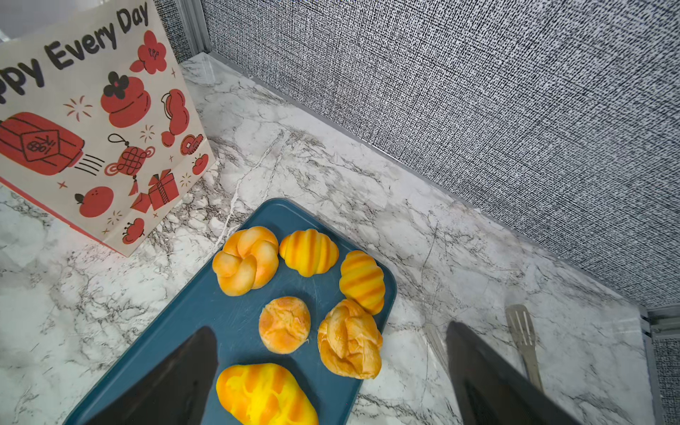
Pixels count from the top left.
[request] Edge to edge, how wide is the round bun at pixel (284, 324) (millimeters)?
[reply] 67 millimeters.
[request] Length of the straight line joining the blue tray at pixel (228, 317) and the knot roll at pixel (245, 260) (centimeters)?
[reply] 7.6 centimeters.
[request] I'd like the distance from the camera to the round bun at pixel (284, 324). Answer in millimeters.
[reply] 306 millimeters.
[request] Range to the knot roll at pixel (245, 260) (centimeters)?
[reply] 34.4 centimeters.
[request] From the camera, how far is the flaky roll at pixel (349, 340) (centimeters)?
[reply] 30.6 centimeters.
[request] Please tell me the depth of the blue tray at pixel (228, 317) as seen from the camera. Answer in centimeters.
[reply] 33.4 centimeters.
